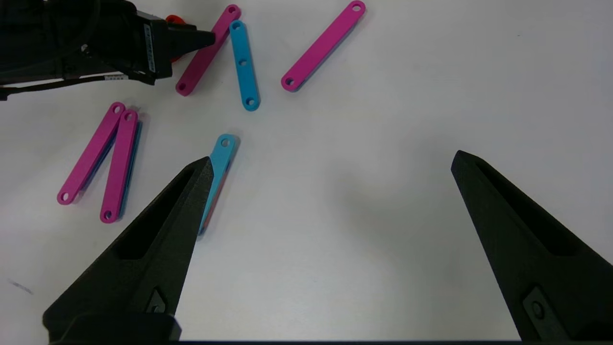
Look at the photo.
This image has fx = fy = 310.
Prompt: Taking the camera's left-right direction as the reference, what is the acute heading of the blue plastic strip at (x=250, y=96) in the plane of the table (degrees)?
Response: 78

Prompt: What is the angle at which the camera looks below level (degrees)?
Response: 73

